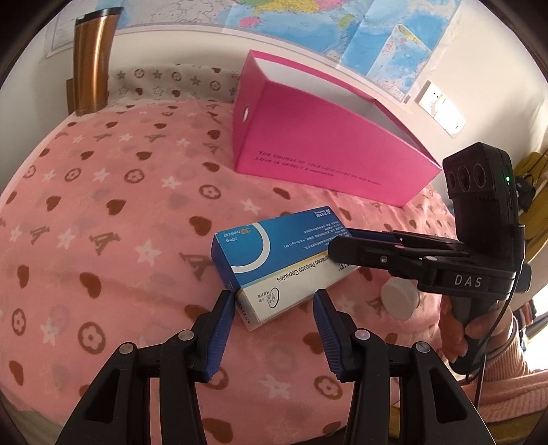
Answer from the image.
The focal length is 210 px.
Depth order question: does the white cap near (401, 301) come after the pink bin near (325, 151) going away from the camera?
no

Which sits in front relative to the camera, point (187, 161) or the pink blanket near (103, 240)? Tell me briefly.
The pink blanket near (103, 240) is nearer.

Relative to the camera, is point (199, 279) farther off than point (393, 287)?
no

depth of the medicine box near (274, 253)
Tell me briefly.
12.9 centimeters or so.

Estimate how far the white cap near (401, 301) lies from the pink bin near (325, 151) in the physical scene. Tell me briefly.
Straight line: 16.7 centimeters.

